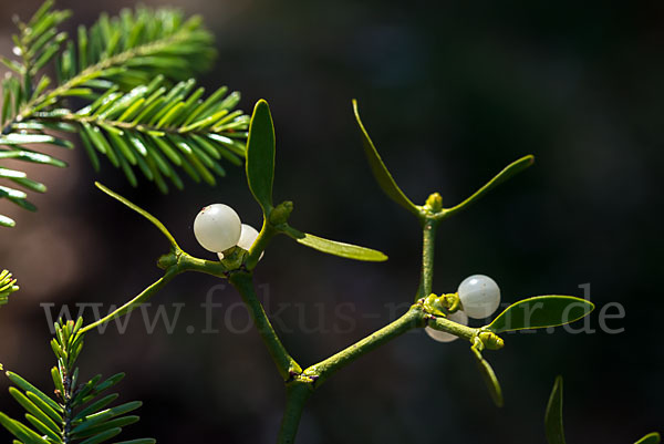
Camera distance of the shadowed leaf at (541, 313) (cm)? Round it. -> 15 cm
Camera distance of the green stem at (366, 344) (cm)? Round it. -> 15 cm
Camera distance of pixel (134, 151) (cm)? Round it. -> 19 cm
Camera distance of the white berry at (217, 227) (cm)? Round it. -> 15 cm
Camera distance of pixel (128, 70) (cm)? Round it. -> 22 cm
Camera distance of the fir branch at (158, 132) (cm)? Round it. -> 19 cm
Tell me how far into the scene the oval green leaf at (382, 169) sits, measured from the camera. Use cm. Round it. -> 16 cm
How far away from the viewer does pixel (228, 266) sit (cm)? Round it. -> 15 cm
